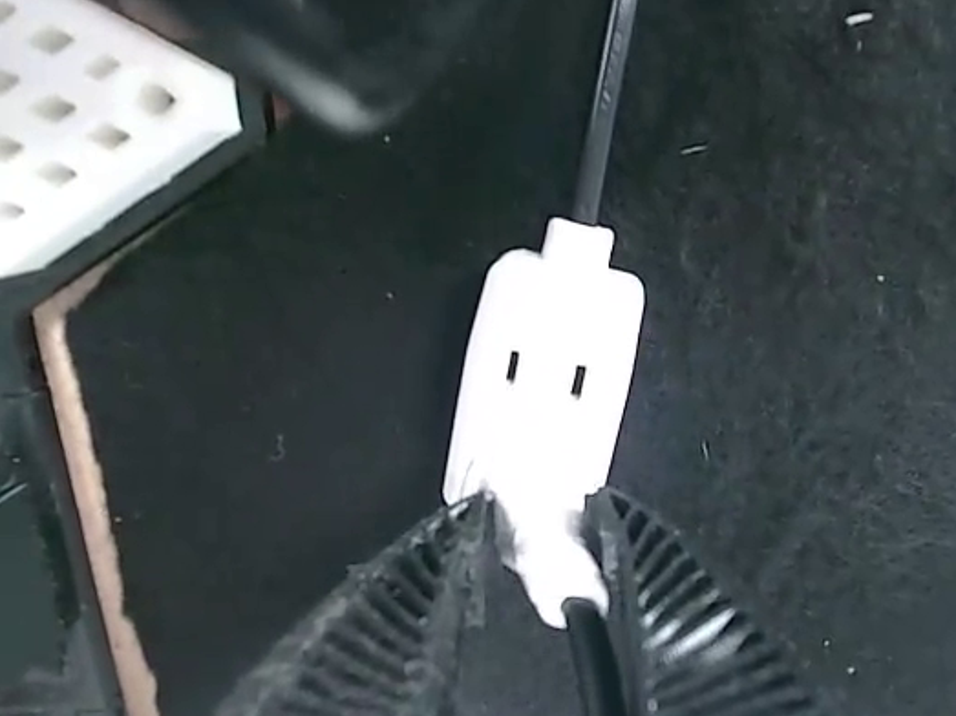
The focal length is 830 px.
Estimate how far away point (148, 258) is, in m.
0.14
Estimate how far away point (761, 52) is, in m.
0.14
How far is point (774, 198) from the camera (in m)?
0.14
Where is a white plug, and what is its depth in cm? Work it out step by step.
Position in the image: (556, 324)
Edges: (458, 410), (619, 431)
Size in the image = sqrt((619 - 458)^2 + (431 - 410)^2) = 162 px
Physical size: about 2.8 cm
Distance = focal length * physical size / size in the image = 830 * 2.8 / 162 = 14.3 cm
